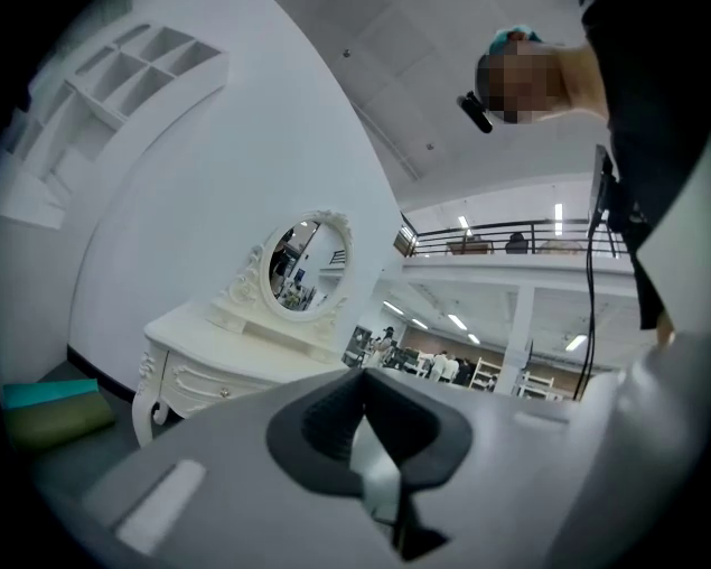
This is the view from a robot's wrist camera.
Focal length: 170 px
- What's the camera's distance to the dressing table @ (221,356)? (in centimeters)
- 42.2 centimeters
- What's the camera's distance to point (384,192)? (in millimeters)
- 1237 millimeters
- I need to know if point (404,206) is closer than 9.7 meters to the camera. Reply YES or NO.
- YES
